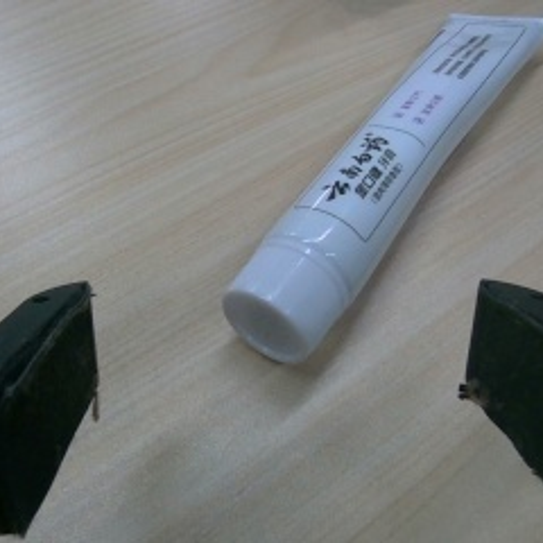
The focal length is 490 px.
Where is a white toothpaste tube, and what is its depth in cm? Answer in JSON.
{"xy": [295, 288], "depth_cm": 12.0}
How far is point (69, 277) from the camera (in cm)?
15.6
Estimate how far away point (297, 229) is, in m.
0.129
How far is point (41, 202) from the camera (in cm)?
17.5
